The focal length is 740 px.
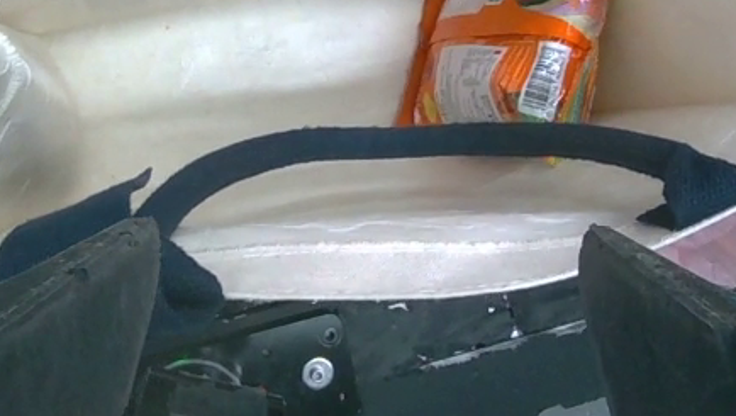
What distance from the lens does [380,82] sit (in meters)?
0.455

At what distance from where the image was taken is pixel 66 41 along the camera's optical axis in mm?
415

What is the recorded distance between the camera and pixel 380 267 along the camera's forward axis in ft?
0.715

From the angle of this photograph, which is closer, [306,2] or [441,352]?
[306,2]

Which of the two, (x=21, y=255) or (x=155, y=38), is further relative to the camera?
(x=155, y=38)

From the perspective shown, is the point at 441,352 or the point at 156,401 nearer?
the point at 156,401

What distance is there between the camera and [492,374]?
49.4 cm

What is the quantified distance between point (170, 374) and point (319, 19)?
0.736ft

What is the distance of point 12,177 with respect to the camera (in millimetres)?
263

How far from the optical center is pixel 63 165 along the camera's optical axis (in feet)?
1.090

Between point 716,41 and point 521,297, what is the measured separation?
0.237 metres

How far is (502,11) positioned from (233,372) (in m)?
0.261

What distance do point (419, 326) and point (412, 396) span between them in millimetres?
45

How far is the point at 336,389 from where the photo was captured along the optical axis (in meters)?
0.472

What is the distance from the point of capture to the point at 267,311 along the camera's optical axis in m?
0.466

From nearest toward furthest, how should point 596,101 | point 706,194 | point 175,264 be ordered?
point 175,264 → point 706,194 → point 596,101

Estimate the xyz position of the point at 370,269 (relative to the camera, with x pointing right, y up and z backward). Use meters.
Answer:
(0.001, -0.018, -0.217)

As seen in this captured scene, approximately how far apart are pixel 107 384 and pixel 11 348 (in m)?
0.035

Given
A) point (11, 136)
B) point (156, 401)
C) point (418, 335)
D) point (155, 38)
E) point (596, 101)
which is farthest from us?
point (418, 335)

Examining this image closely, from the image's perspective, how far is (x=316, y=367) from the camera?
0.468m

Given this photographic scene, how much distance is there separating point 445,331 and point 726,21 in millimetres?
267

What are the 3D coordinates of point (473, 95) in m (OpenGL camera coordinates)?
(0.055, 0.058, -0.379)

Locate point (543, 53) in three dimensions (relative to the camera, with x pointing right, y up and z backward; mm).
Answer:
(85, 74, -347)
